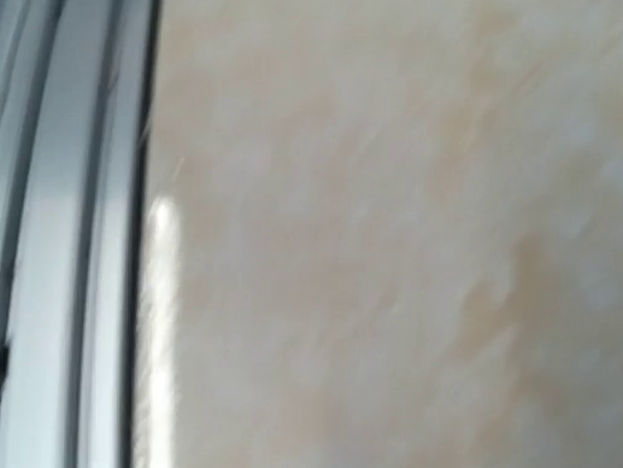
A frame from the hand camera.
### Is the spot at (x=291, y=304) nearer to the point the photo was taken from than the spot at (x=150, y=132)?
(1) Yes
(2) No
(1)

### Is the spot at (x=29, y=53) nearer to the point the photo was taken from than the spot at (x=18, y=303)?
(1) Yes
(2) No
(2)

### How far away from the viewer does the spot at (x=429, y=100) sit?
(1) 5.9 cm
(2) 22.4 cm
(3) 3.0 cm
(4) 11.5 cm
(2)

